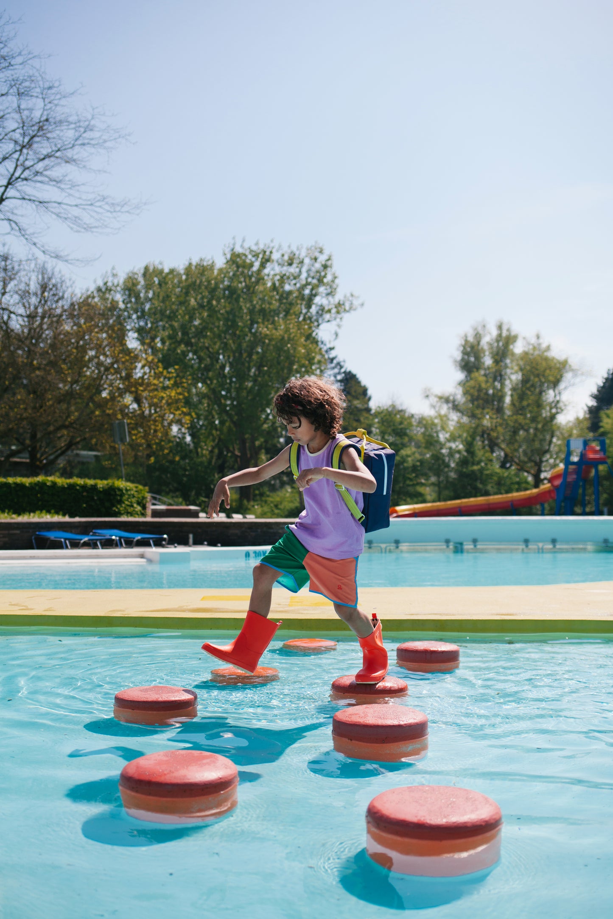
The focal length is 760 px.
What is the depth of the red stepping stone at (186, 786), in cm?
232.8
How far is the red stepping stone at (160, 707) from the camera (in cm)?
341.0
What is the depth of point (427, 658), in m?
4.457
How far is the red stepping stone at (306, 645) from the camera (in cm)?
503.1
